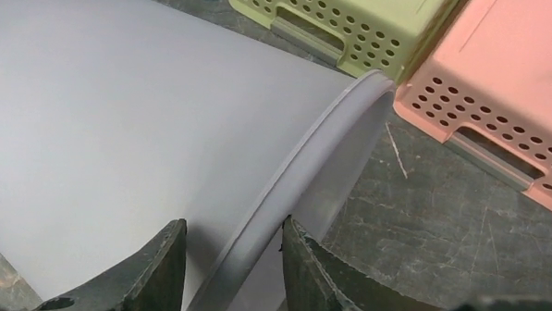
1. Is the gripper's aim off the large container at x=92, y=132 by no more than 0.05 metres?
no
2. Give the along-axis distance from the fingertip plane to the large container at x=92, y=132. Measure in m.
0.046
